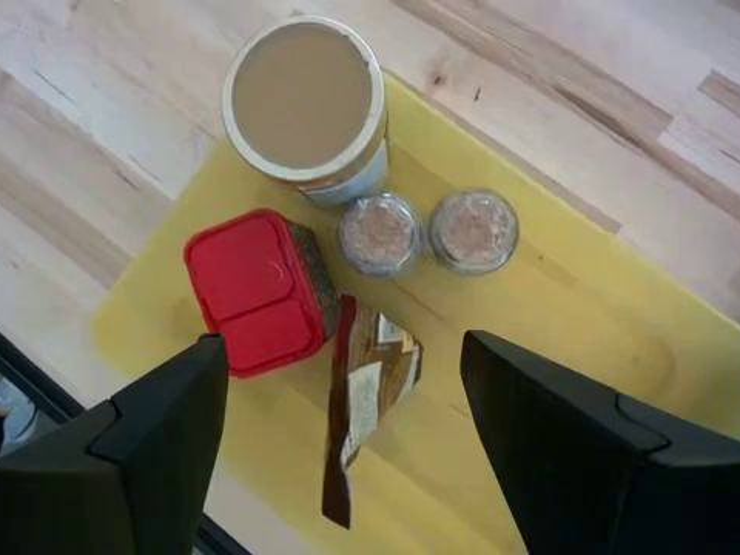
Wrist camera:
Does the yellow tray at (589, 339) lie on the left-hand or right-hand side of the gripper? right
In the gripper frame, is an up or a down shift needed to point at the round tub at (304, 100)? up
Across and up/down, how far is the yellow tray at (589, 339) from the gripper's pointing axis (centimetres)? right by 13.7 centimetres / down by 6.8 centimetres
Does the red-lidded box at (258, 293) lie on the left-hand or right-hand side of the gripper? left
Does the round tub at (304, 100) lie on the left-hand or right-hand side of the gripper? left
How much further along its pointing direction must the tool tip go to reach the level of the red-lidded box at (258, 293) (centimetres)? 9.7 centimetres
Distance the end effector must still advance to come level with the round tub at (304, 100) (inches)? 3.6 inches
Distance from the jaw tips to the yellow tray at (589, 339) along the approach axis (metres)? 0.138 metres
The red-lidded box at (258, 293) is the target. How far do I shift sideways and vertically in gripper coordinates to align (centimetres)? left by 3.1 centimetres / down by 2.5 centimetres
